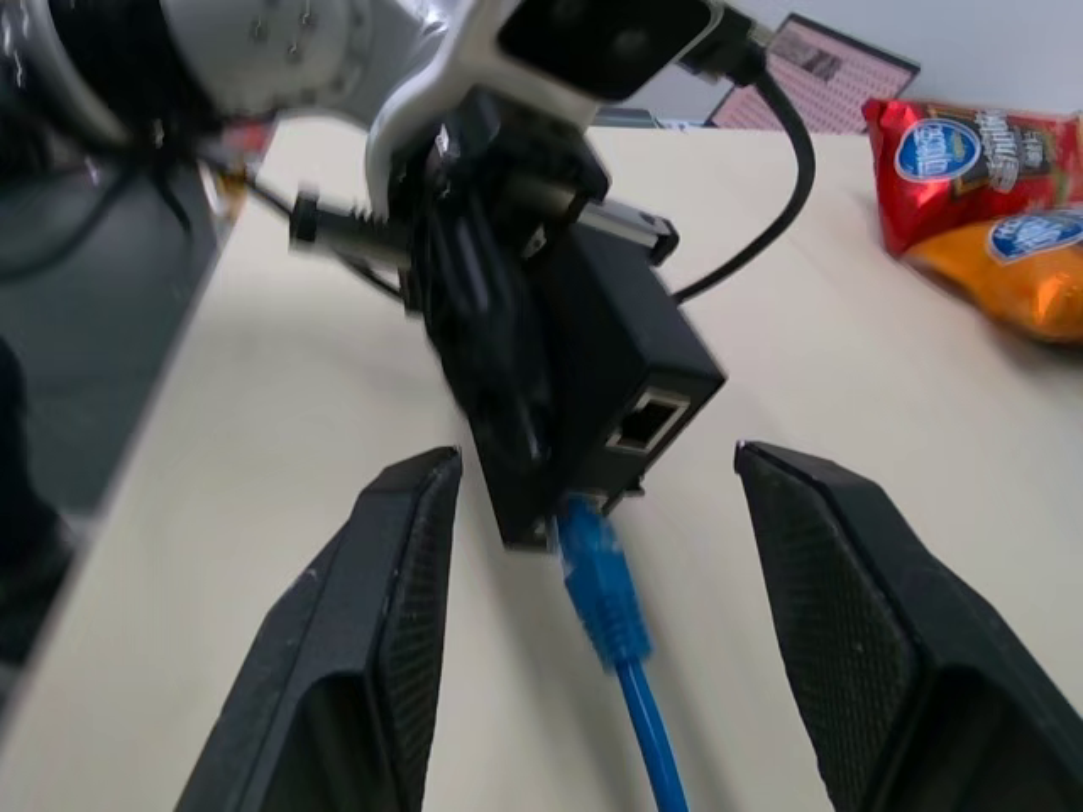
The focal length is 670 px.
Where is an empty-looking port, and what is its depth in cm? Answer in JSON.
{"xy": [648, 423], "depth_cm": 13.1}
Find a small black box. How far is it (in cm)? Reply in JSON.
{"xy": [637, 373], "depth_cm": 12.3}
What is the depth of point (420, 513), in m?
0.077
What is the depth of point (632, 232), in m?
0.188
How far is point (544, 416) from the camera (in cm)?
13.6
